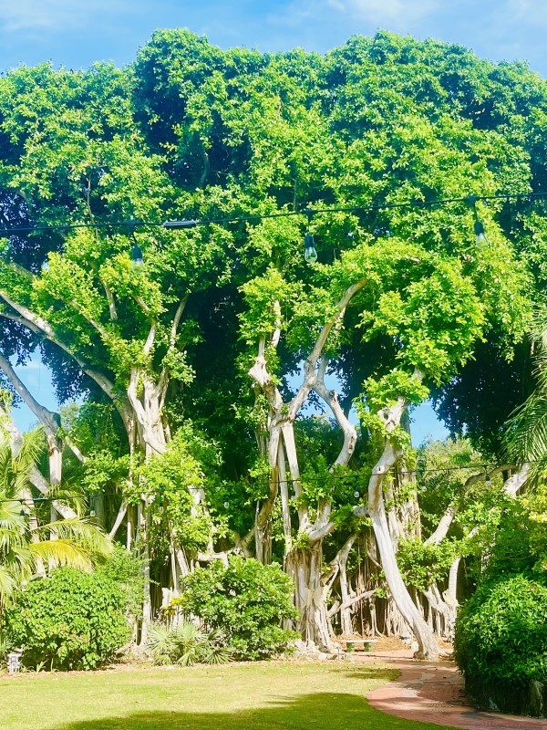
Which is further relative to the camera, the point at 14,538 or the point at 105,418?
the point at 105,418

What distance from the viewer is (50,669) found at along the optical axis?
12906mm

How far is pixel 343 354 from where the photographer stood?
1878 centimetres

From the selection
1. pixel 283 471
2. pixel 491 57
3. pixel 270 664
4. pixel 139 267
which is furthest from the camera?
pixel 491 57

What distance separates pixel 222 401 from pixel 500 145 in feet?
26.8

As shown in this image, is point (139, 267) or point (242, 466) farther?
point (242, 466)

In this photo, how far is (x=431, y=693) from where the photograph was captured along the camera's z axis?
30.7ft

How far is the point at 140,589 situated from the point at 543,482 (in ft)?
25.2

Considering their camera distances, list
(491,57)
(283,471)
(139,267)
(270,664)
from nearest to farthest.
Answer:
(139,267), (270,664), (283,471), (491,57)

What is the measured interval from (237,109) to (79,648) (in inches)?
450

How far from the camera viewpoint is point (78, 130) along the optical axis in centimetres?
1772

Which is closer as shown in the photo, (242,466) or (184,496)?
(184,496)

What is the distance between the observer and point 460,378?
63.2 feet

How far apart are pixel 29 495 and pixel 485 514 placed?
982cm

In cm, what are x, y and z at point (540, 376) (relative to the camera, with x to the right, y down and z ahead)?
(453, 19, 1334)

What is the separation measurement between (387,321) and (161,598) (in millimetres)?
7866

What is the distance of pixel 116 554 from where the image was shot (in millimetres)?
15242

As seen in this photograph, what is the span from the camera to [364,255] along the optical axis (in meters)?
14.9

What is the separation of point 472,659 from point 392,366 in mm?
9044

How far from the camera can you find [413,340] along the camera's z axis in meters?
14.2

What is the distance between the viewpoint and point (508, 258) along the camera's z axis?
15.2m

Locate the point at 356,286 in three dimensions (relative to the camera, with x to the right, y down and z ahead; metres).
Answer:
(1.62, -1.53, 15.38)

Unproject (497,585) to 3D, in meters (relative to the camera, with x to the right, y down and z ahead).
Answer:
(2.54, 2.49, 8.90)
